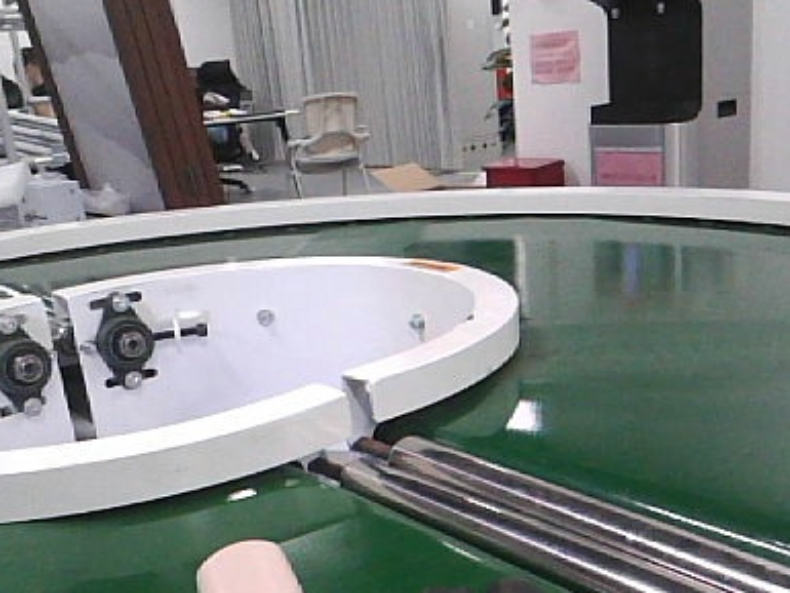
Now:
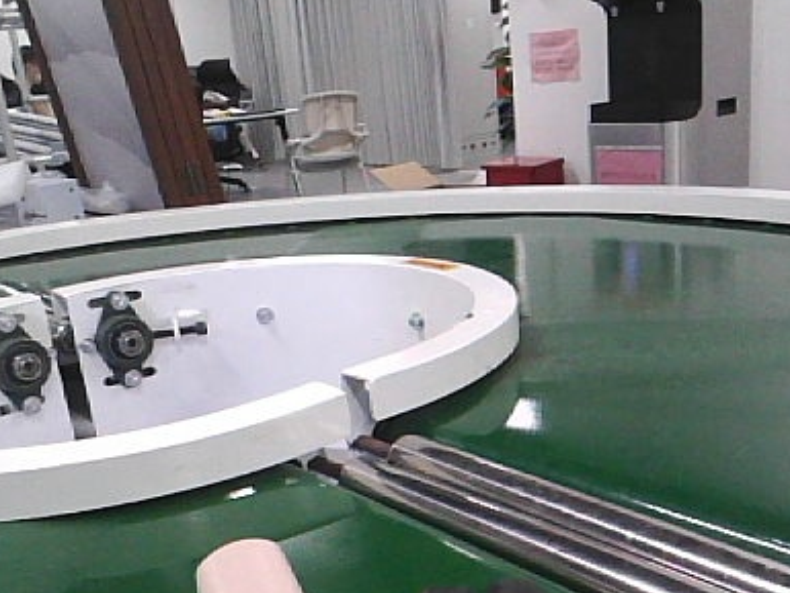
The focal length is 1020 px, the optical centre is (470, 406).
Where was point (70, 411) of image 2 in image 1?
[71, 412]
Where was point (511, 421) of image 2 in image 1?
[512, 423]
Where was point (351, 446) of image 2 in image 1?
[352, 447]
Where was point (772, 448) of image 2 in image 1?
[772, 449]
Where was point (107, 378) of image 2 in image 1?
[108, 379]
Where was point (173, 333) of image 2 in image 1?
[173, 334]
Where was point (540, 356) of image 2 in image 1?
[541, 357]
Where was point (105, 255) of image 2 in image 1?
[106, 256]
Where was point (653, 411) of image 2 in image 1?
[653, 412]
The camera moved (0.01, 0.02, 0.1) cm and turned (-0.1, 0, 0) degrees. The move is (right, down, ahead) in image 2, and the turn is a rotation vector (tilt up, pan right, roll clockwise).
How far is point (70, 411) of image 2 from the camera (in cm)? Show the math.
Match in image 1: (71, 412)
Lens distortion: small
Corrected for the turn = (71, 412) rotated by (0.1, 0, 0) degrees = (71, 410)
Shift in x = 71 - 70 = 1 px, too small to triangulate
Estimated depth ≈ 111.0 cm
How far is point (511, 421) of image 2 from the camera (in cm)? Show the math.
Match in image 1: (512, 423)
Lens distortion: small
Corrected for the turn = (512, 423) rotated by (0.1, 0, 0) degrees = (512, 421)
Shift in x = 512 - 511 = 1 px, too small to triangulate
Estimated depth ≈ 73.1 cm
